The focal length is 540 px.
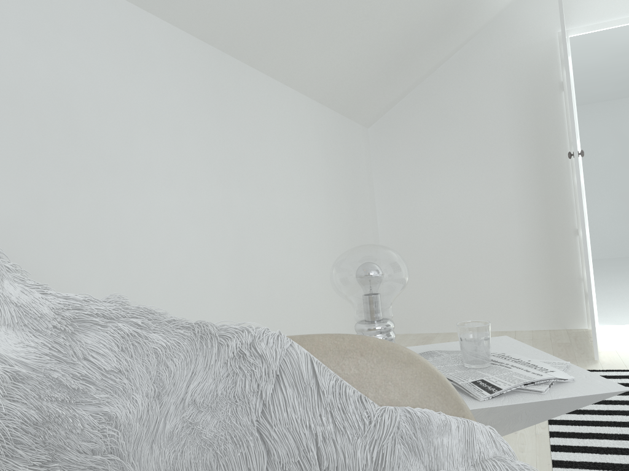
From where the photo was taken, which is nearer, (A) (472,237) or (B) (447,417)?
(B) (447,417)

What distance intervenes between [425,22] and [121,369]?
306 cm

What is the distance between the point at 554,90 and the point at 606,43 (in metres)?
2.41

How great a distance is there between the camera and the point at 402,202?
4.20m

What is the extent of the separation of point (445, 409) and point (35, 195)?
1.08m

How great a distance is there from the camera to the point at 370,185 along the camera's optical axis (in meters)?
4.18

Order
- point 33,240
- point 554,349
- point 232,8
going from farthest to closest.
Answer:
point 554,349, point 232,8, point 33,240

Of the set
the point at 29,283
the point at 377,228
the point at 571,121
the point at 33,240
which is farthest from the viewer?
the point at 377,228

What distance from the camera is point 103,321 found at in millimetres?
710

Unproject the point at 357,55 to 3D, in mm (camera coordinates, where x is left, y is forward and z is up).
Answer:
(-242, 3047, 1009)

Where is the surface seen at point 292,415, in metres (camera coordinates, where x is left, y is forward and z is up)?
(0.03, 0.72, -0.24)

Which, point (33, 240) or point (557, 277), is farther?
point (557, 277)

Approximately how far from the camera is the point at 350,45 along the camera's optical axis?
9.47ft

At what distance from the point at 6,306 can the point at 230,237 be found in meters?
1.54

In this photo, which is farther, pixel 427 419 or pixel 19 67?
pixel 19 67

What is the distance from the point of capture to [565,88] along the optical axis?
373cm

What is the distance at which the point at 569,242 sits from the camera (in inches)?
149

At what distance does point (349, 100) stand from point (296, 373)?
299 centimetres

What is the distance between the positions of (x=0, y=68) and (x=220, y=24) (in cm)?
99

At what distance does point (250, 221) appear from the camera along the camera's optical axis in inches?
91.7

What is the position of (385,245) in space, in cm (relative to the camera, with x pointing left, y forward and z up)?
(-55, 426, -7)

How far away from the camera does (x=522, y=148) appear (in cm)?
387

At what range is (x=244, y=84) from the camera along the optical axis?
2.40 meters
